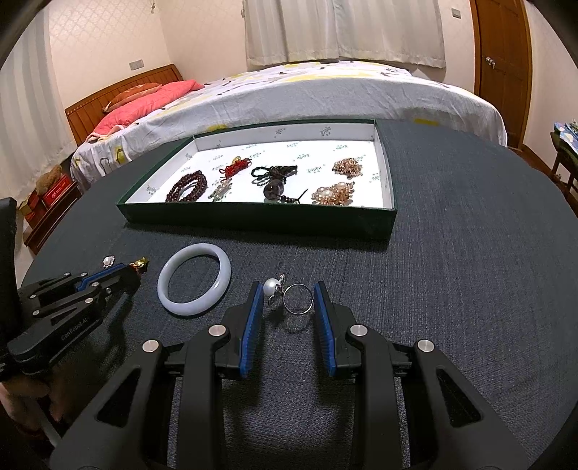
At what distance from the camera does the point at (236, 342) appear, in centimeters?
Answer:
7.4 centimeters
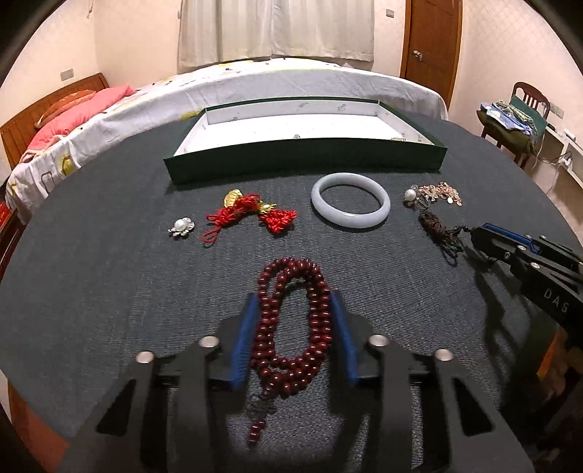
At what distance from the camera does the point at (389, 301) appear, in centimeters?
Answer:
12.7 centimeters
